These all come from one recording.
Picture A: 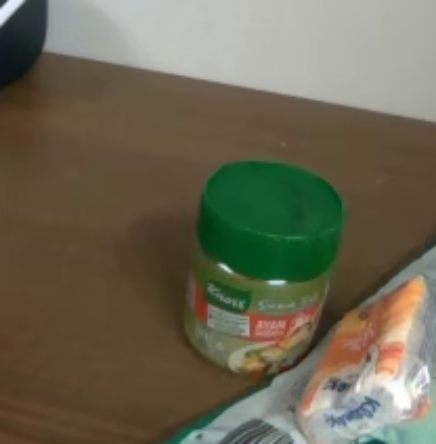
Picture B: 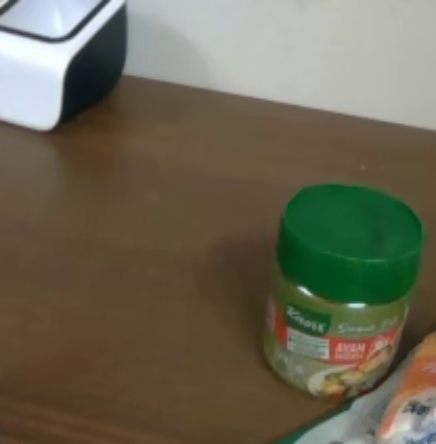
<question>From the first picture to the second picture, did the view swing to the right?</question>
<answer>no</answer>
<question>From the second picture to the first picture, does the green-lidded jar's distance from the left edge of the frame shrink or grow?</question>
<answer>shrink</answer>
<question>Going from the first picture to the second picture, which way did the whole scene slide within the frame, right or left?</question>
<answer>right</answer>
